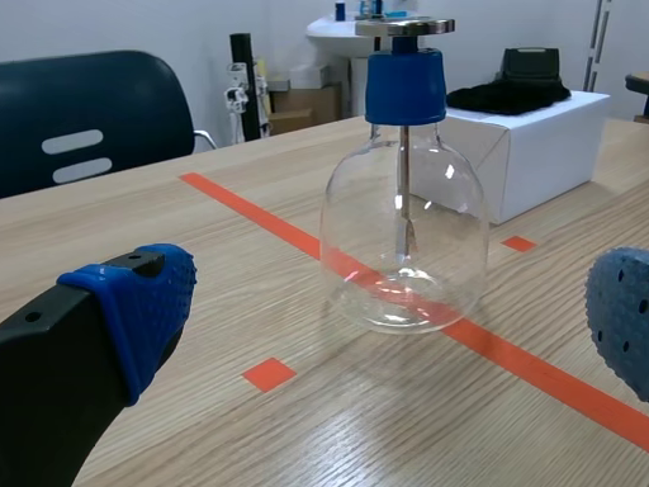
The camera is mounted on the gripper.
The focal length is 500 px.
3D dist point (339, 17) to point (458, 61) ... 0.64 m.
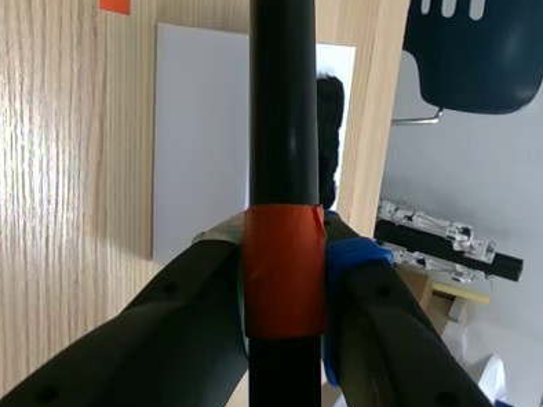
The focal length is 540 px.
3D dist point (37, 60) to point (503, 145) ... 1.62 m.
